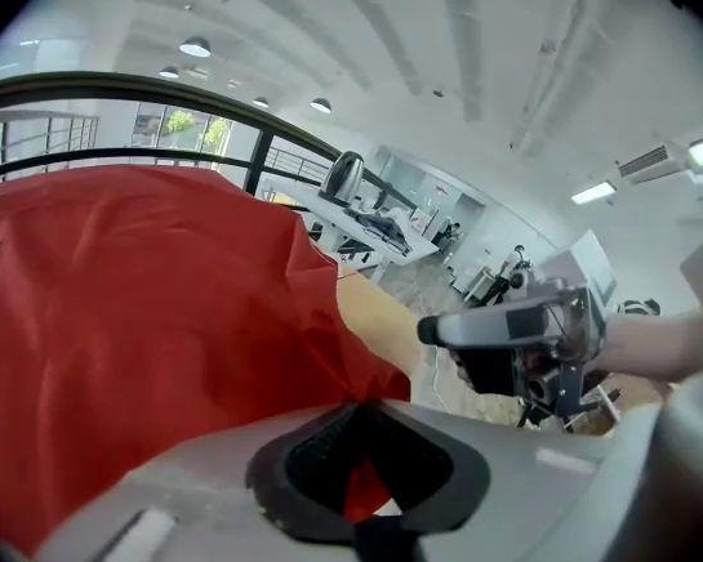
### Determine whether pixel (493, 333) is positioned farther from the camera than pixel (355, 146).
No.

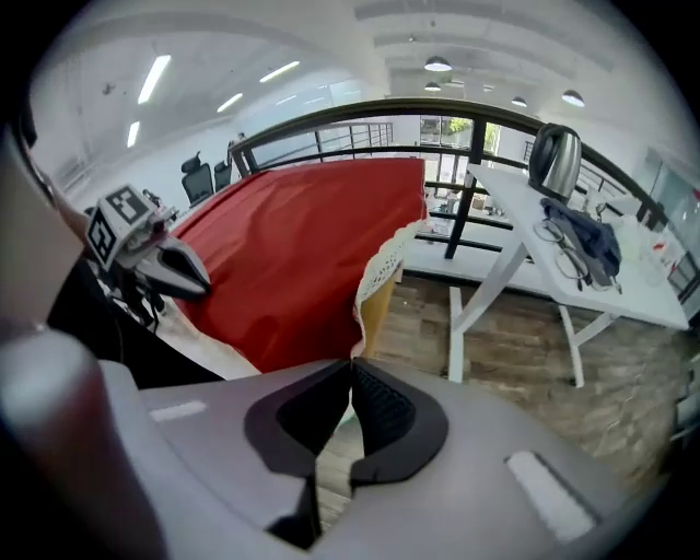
### Determine whether pixel (464, 292) is positioned farther from the camera than pixel (315, 125).
Yes.

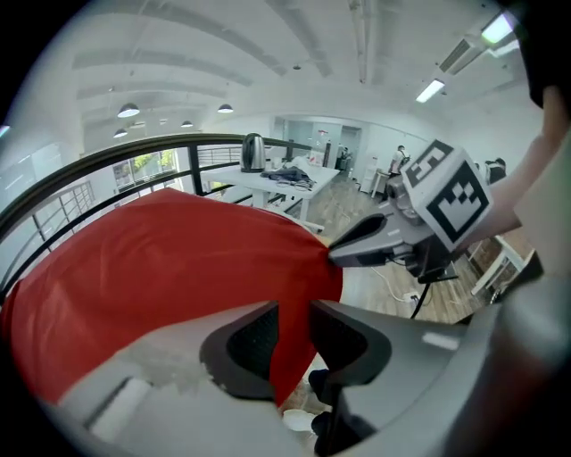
### Determine whether pixel (260, 184) is positioned farther from the camera than pixel (359, 203).
No.

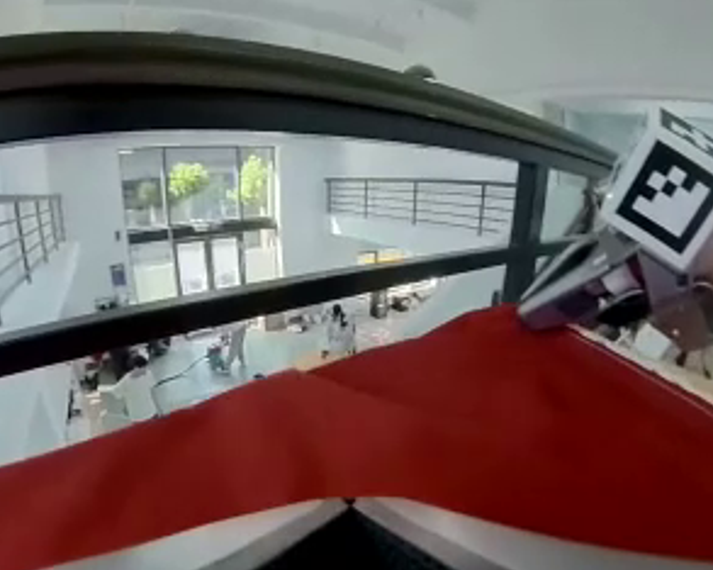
### Determine whether pixel (356, 135) is positioned farther from the camera than pixel (54, 62).
Yes.

